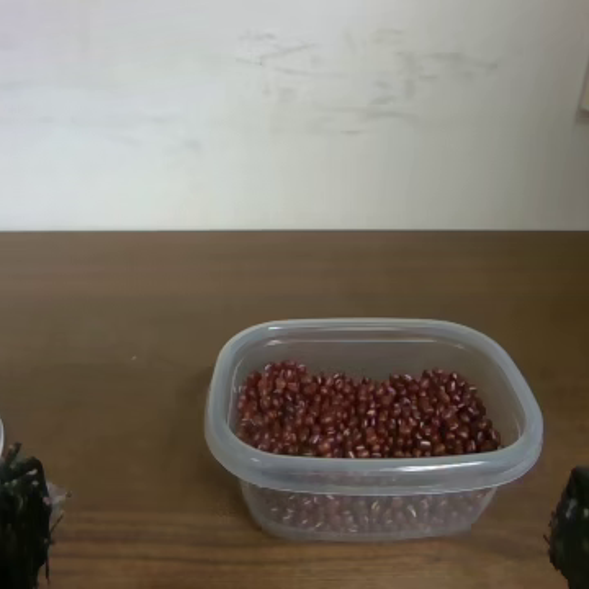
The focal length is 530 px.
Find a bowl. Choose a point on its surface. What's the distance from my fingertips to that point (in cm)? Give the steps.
Where the fingertips would meet: at (308, 488), depth ≈ 9.5 cm
Bowl: at (341, 499), depth ≈ 24.7 cm
Ahead = object depth - fingertip depth = 24.7 - 9.5 = 15.2 cm
Right of the fingertips ≈ 1.5 cm
Down from the fingertips ≈ 6.1 cm
Distance = sqrt(ahead^2 + right^2 + down^2) = sqrt(15.2^2 + 1.5^2 + 6.1^2) = 16.4 cm
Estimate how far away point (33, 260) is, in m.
0.550
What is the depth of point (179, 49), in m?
0.531
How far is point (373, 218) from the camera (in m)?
0.630
